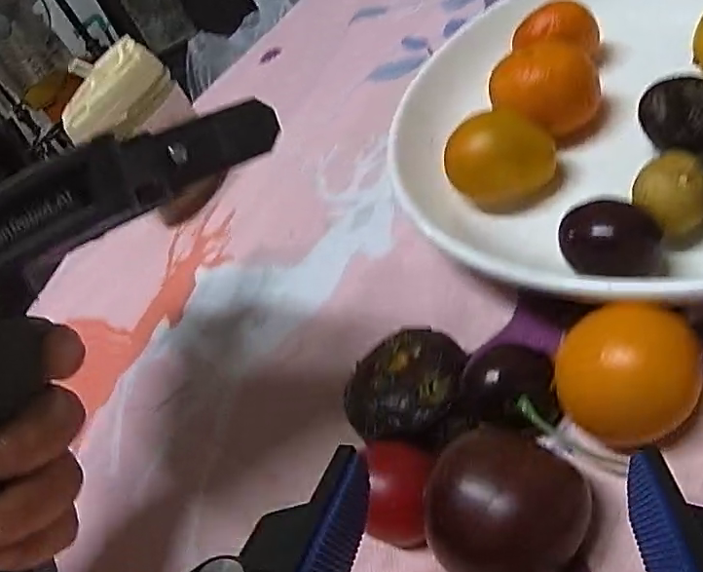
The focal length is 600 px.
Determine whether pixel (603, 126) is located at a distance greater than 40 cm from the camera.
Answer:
No
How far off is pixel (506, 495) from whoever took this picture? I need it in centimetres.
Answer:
12.2 cm
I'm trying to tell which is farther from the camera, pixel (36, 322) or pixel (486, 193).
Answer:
Pixel (486, 193)
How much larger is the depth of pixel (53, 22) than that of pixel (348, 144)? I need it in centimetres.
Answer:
169.4 cm
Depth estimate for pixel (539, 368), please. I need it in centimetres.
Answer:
15.6 cm
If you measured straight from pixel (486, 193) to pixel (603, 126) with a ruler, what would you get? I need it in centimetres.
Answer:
6.7 cm
